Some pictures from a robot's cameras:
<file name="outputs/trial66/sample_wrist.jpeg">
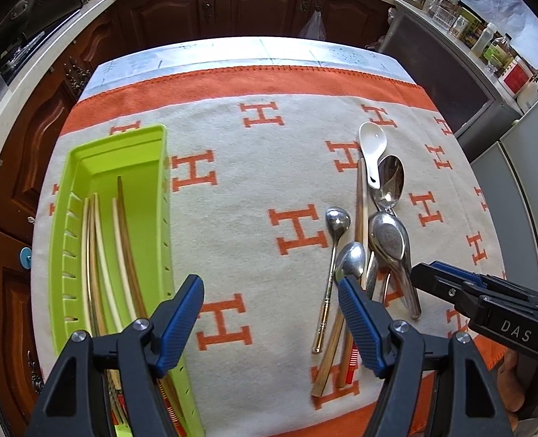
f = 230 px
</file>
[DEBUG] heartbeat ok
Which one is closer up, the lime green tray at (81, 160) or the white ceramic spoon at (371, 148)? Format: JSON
{"estimate": "lime green tray"}
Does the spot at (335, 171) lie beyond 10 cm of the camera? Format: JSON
{"estimate": true}
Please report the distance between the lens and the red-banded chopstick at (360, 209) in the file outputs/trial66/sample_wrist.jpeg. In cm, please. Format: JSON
{"estimate_cm": 22.9}
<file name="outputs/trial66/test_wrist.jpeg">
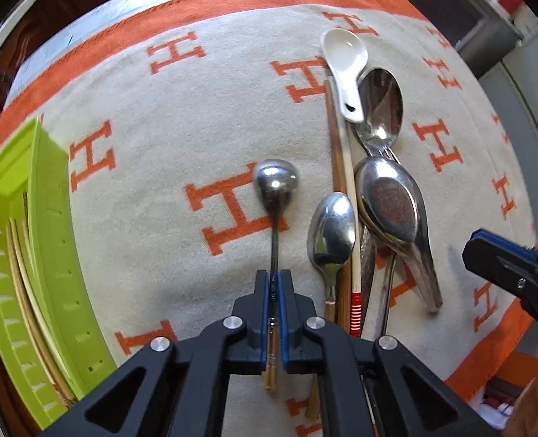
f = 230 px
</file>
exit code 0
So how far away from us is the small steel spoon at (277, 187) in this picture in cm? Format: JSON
{"estimate_cm": 12.9}
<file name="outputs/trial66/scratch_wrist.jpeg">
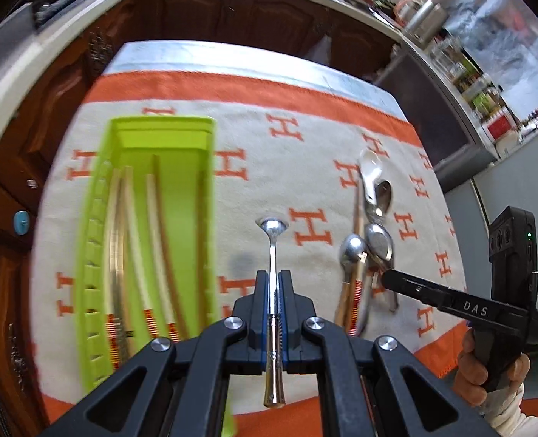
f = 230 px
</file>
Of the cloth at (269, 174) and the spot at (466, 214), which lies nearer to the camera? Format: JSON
{"estimate": "cloth at (269, 174)"}
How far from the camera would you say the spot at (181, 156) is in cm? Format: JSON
{"estimate_cm": 24.6}
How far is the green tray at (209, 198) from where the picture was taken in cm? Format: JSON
{"estimate_cm": 19.2}
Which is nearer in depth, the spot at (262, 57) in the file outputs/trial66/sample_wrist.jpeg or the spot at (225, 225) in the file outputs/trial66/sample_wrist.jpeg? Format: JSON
{"estimate": "spot at (225, 225) in the file outputs/trial66/sample_wrist.jpeg"}
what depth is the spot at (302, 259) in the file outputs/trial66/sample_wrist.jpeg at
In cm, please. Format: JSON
{"estimate_cm": 20.8}
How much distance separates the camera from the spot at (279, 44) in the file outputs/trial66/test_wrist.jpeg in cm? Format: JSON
{"estimate_cm": 15.2}
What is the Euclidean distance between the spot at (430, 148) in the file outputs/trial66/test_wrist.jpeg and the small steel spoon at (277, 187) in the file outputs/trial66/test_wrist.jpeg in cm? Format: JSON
{"estimate_cm": 13.3}
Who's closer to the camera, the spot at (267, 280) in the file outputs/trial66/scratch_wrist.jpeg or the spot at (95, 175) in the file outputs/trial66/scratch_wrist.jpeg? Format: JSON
{"estimate": "spot at (267, 280) in the file outputs/trial66/scratch_wrist.jpeg"}
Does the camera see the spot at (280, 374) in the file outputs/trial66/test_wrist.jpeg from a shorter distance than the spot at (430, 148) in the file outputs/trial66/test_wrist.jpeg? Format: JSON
{"estimate": true}
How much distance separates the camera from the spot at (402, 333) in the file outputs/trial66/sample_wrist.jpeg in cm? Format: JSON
{"estimate_cm": 6.9}
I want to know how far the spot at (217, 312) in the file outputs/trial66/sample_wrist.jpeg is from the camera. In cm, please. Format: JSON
{"estimate_cm": 18.3}
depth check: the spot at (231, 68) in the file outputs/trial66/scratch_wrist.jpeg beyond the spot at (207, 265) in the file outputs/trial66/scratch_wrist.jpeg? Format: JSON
{"estimate": true}
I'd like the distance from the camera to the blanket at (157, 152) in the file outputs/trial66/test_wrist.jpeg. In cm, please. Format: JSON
{"estimate_cm": 13.5}
